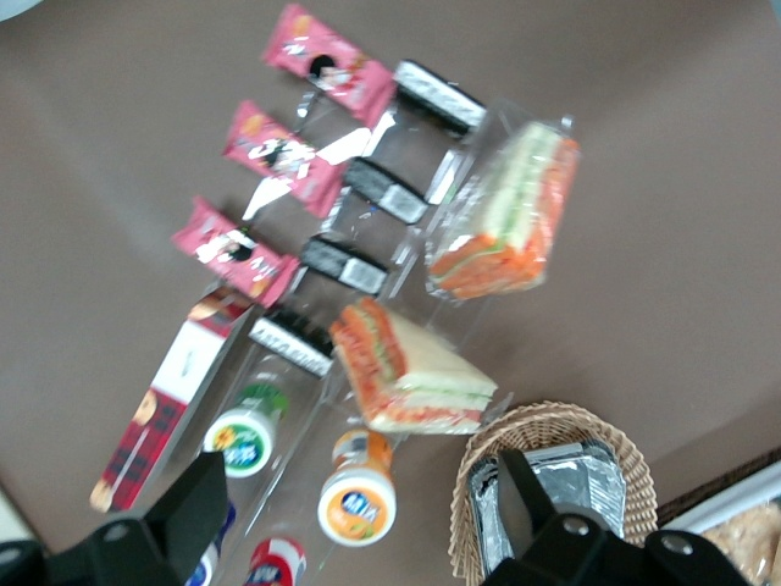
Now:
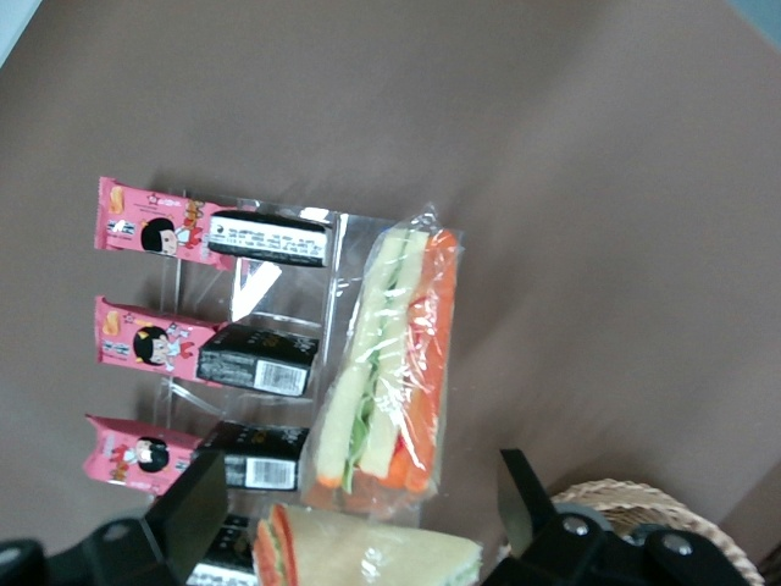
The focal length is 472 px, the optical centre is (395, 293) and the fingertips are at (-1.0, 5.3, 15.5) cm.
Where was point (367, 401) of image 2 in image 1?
[513, 209]
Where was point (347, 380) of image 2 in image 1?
[503, 193]
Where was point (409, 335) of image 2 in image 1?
[542, 187]
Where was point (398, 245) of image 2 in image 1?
[542, 132]
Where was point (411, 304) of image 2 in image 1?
[547, 170]
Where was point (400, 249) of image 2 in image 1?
[544, 135]
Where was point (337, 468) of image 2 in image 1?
[496, 234]
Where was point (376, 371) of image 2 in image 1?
[521, 197]
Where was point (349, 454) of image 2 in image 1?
[502, 232]
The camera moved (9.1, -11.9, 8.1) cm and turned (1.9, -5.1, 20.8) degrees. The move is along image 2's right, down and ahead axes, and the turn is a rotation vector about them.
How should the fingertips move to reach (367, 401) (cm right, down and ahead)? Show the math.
Match in image 1: (513, 209)
Lens distortion: small
Corrected for the turn = (513, 209) rotated by (-1.9, 5.1, -20.8) degrees = (521, 178)
Parallax in y = 178 - 401 = -223 px
Pixels from centre = 178 - 293 = -115 px
Depth = (focal length · move down - pixels from centre · move ahead) / parallax = (472 · (-11.9) - (-115) · 8.1) / (-223) = (-5616.8 - (-931.5)) / (-223) = -4685.3 / (-223) = 21.0 cm
Right of the camera = (x - centre x) · depth / focal length = (367 - 395) · 21.0 / 472 = -1.2 cm
Down from the camera = (y - centre y) · depth / focal length = (401 - 293) · 21.0 / 472 = 4.8 cm
From the fingertips = (right, down, depth) - fingertips = (-1.2, 4.8, 21.0) - (-1.0, 5.3, 15.5) = (-0.2, -0.5, 5.5) cm
Between the fingers? no
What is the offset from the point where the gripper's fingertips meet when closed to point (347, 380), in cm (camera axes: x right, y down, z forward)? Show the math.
Match in image 1: (503, 193)
Lens distortion: small
Corrected for the turn = (503, 193) rotated by (-1.9, 5.1, -20.8) degrees = (505, 167)
Parallax in y = 167 - 380 = -213 px
Pixels from centre = 167 - 293 = -126 px
Depth = (focal length · move down - pixels from centre · move ahead) / parallax = (472 · (-11.9) - (-126) · 8.1) / (-213) = (-5616.8 - (-1020.6)) / (-213) = -4596.2 / (-213) = 21.6 cm
Right of the camera = (x - centre x) · depth / focal length = (347 - 395) · 21.6 / 472 = -2.2 cm
Down from the camera = (y - centre y) · depth / focal length = (380 - 293) · 21.6 / 472 = 4.0 cm
From the fingertips = (right, down, depth) - fingertips = (-2.2, 4.0, 21.6) - (-1.0, 5.3, 15.5) = (-1.2, -1.3, 6.1) cm
Between the fingers? no
